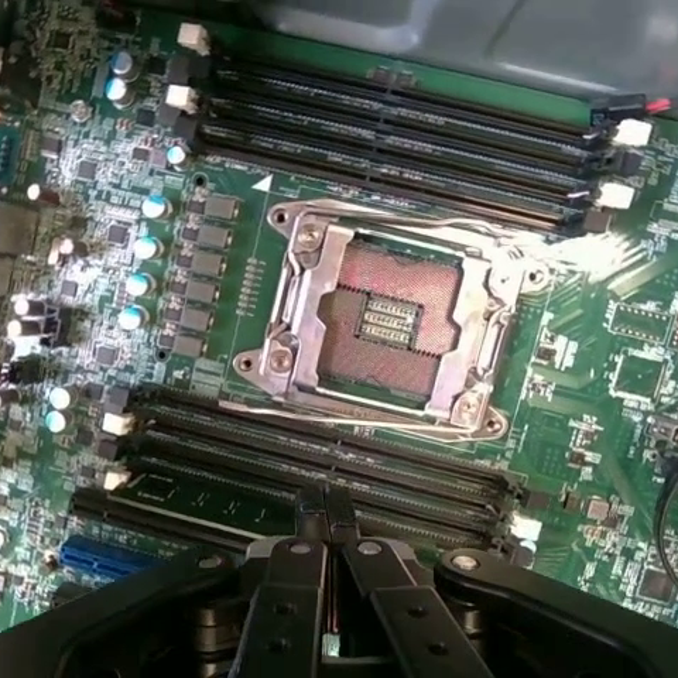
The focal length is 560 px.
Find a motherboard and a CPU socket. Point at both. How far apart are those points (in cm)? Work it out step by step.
Motherboard: pixel (298, 262), depth ≈ 20.2 cm
CPU socket: pixel (394, 304), depth ≈ 20.2 cm
Gap in the image plane ≈ 3.8 cm
Depth gap = 20.2 - 20.2 = 0.0 cm
Distance = √(gap in the image plane² + depth gap²) = √(3.8² + 0.0²) = 3.8 cm
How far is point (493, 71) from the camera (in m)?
0.188
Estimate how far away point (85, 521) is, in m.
0.221
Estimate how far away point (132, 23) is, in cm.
20.3
